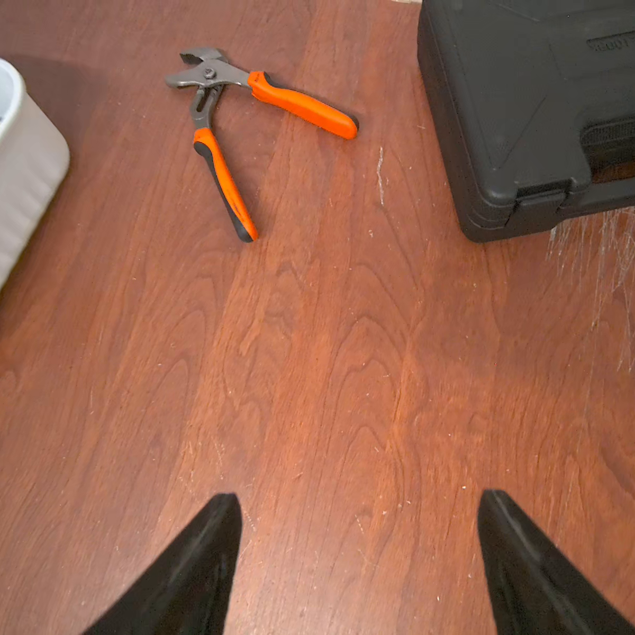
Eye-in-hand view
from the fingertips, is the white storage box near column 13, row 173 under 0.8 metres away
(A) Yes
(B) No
(A) Yes
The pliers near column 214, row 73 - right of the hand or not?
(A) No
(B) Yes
(A) No
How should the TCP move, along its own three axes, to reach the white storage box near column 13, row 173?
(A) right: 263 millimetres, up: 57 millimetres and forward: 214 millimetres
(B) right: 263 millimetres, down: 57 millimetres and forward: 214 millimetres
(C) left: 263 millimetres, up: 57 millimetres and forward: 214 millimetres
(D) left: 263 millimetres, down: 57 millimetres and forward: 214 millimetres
(C) left: 263 millimetres, up: 57 millimetres and forward: 214 millimetres
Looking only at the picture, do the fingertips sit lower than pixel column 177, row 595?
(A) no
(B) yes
(A) no
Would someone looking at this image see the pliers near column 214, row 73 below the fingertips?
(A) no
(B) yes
(A) no
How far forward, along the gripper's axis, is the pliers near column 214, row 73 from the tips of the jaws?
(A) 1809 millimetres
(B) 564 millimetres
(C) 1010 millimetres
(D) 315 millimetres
(D) 315 millimetres
